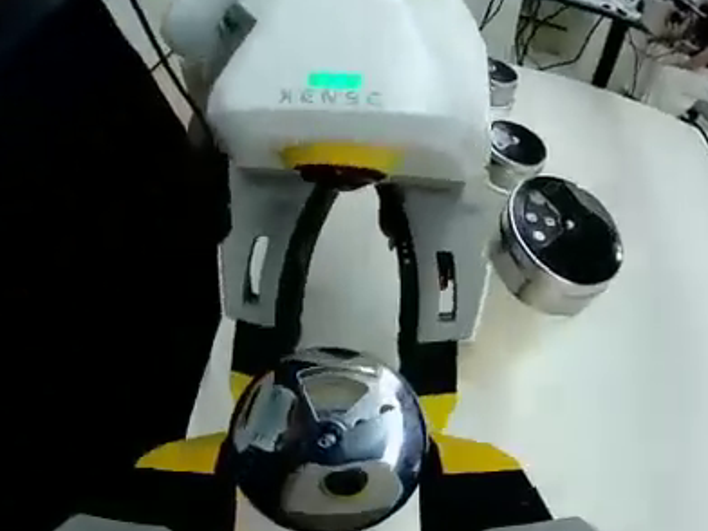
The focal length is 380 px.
1. At which pixel can you see a polished steel cap, and how far away, in metres?
(327, 441), 0.091 metres
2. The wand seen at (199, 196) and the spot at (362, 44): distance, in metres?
I can't tell, because I don't see any wand.
